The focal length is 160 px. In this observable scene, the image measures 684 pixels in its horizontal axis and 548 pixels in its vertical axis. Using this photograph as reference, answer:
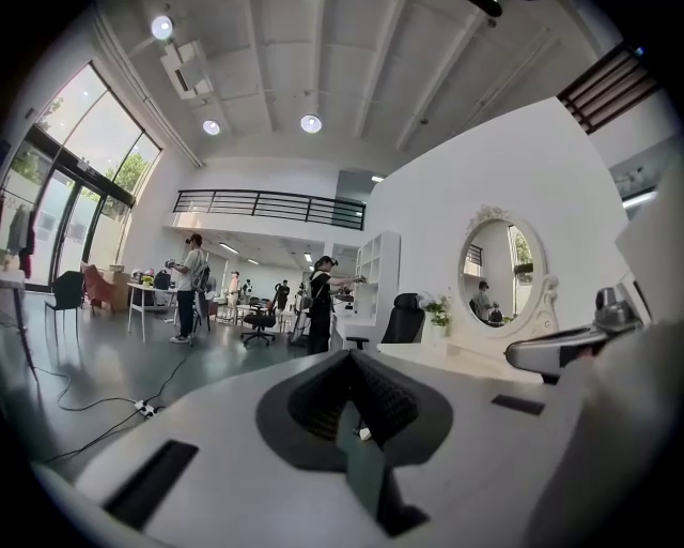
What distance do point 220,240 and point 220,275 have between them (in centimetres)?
126.2

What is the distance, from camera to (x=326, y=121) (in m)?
3.510

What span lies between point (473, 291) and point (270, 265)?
5654 millimetres

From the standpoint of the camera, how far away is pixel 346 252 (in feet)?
13.967

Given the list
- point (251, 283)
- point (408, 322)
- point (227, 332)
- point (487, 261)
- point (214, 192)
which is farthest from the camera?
point (251, 283)

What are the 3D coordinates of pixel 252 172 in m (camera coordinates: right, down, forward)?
(-2.626, -2.830, 3.818)

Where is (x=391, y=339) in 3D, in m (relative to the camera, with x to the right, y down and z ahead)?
(0.442, 0.644, 1.451)

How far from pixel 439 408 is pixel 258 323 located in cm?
308.4

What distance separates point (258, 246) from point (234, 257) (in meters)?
1.464

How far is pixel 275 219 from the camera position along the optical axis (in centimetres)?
376.2

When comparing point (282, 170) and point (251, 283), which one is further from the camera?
point (251, 283)

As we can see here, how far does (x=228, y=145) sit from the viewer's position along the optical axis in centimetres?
364.1

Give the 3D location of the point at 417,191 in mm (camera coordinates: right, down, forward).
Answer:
(782, -885, 1571)

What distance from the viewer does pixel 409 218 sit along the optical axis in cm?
168.9

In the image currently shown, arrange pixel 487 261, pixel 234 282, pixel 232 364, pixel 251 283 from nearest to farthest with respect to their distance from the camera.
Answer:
pixel 487 261, pixel 232 364, pixel 234 282, pixel 251 283

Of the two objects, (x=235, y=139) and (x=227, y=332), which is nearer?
(x=227, y=332)

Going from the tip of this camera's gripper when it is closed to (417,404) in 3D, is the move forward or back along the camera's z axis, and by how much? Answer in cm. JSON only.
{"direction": "back", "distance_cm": 6.0}

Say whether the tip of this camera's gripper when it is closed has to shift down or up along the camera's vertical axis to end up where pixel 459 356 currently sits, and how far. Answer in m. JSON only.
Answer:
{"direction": "down", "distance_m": 0.425}

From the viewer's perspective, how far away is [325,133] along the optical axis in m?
3.897

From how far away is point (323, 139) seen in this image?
3971 millimetres

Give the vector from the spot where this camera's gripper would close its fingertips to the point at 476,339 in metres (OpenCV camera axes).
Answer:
(0.702, 0.313, 0.593)

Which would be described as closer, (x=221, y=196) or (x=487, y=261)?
(x=487, y=261)

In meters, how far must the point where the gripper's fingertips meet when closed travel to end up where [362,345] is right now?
1.709

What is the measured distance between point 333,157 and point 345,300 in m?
3.982

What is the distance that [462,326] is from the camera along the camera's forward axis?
2.674 ft

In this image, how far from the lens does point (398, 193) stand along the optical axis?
6.848ft

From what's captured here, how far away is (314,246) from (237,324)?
2782 mm
